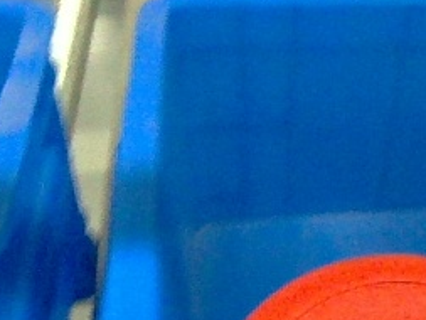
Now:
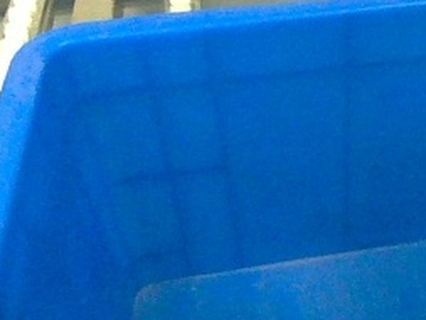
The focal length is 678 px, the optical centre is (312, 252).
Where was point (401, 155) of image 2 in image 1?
out of view
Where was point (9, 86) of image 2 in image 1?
[143, 30]
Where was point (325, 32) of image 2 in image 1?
[390, 16]
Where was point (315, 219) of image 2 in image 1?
[357, 179]
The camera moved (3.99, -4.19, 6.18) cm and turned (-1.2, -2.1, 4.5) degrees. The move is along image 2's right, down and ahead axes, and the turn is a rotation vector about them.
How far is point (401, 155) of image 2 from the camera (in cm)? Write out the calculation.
Match in image 1: out of view, so can't triangulate
Depth ≈ 36.4 cm
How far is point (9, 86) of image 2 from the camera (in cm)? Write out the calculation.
Match in image 1: (143, 30)
Lens distortion: small
Corrected for the turn = (143, 30) rotated by (1.2, 2.1, -4.5) degrees = (151, 29)
Parallax in x = 151 − 9 = 142 px
Pixels from centre = 151 − 312 = -161 px
Depth = (focal length × move right − pixels from centre × move ahead) ÷ parallax = (678 × 3.99 − (-161) × 6.18) ÷ 142 = (2705.22 − (-994.98)) ÷ 142 = 3700.2 ÷ 142 = 26.1 cm
